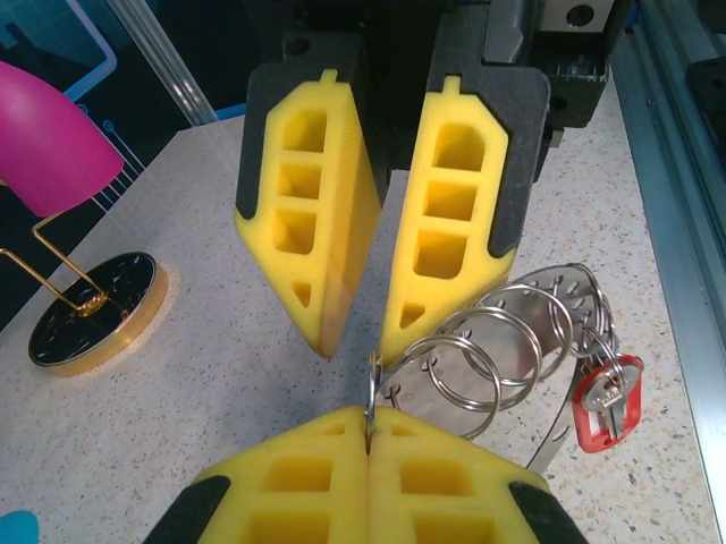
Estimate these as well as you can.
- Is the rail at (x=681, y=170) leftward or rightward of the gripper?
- The answer is right.
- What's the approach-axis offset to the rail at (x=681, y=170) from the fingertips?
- Still 11.0 inches.
